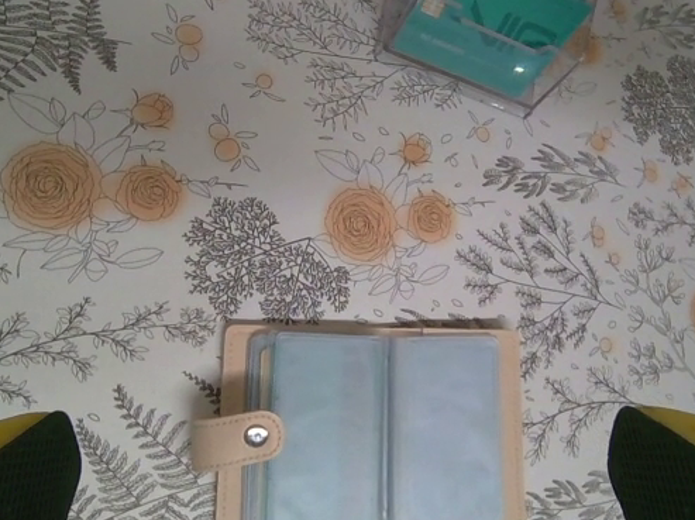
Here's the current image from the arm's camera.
Question: If you spun the picture half a turn, which of the round metal snap or the teal credit card seen at <491, 21> would sit lower in the frame?
Answer: the teal credit card

Question: When the teal credit card seen at <491, 21> is pulled away from the round metal snap, which side of the teal credit card seen at <491, 21> goes last, right or left?
Answer: left

Question: Of the two sideways gaps around the teal credit card seen at <491, 21>, is the gap to the left border the larger one?
Answer: yes

